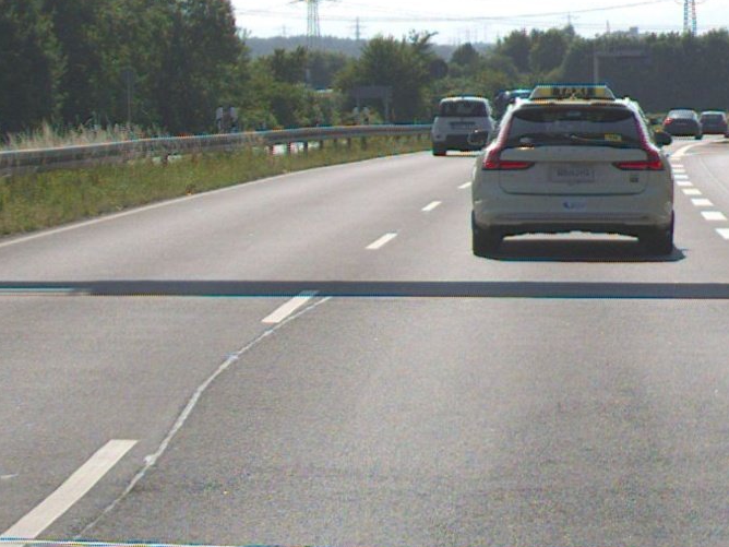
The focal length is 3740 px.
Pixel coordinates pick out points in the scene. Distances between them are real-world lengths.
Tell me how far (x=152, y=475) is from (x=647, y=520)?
2447 millimetres

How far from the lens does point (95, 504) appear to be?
13981mm

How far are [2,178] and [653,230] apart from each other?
37.4 feet

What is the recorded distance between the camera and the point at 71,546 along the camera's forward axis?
41.4 feet

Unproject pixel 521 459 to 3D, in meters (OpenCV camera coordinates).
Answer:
(0.64, 0.76, 15.44)

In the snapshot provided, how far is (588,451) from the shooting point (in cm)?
1583

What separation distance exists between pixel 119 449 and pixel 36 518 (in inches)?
92.4

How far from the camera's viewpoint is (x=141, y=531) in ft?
43.1

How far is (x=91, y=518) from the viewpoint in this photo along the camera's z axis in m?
13.5

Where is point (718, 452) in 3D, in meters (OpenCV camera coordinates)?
(1.49, 0.75, 15.78)

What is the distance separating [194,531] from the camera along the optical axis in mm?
13124

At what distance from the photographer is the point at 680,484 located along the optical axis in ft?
47.7

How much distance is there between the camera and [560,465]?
15.3m

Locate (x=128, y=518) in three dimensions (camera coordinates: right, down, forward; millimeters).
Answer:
(-848, 869, 13544)

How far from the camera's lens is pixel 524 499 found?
46.1ft
